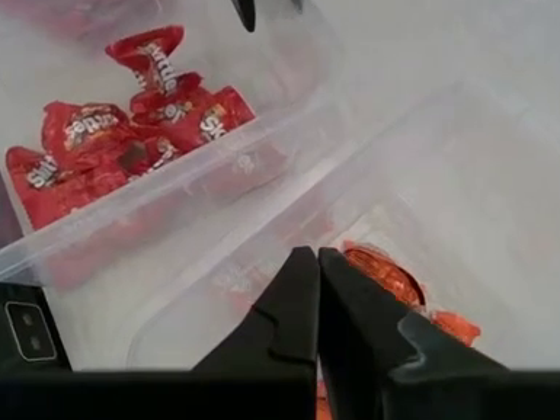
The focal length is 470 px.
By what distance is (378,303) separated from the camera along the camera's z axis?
7.6 centimetres

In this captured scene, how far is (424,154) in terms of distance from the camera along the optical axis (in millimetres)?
404

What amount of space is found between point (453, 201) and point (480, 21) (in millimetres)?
192

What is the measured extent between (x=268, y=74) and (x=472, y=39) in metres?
0.20

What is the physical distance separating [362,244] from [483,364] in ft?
1.05

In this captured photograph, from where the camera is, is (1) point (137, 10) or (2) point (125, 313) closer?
(2) point (125, 313)

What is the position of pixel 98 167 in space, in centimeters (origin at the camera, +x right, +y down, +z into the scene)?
(-14.1, -3.3, 36.4)

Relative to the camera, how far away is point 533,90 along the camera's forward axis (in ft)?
1.40

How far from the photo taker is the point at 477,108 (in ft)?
1.38

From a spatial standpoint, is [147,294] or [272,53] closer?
[147,294]

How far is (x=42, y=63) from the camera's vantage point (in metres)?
0.42

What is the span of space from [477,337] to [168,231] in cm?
25.3

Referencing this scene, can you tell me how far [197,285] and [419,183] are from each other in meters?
0.20

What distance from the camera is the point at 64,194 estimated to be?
0.36m

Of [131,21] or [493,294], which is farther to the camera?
[131,21]

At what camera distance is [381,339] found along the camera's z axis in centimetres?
6.6

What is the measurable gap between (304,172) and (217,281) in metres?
0.12

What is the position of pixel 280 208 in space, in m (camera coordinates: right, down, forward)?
(0.000, -0.002, 0.386)

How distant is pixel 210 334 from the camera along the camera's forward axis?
0.35 metres

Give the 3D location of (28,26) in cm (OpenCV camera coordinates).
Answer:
(-23.7, -17.3, 43.4)

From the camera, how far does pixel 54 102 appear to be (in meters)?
0.38
